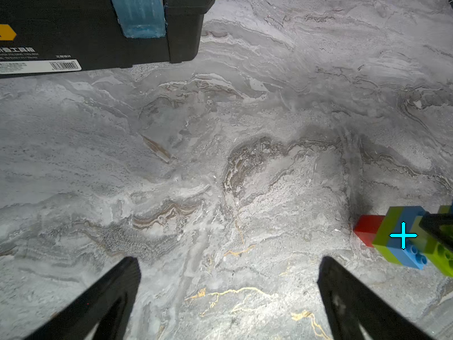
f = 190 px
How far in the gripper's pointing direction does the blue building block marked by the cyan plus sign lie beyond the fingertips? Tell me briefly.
0.10 m or so.
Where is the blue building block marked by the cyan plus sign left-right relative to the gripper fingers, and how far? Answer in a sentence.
It's 0.21 m to the right.
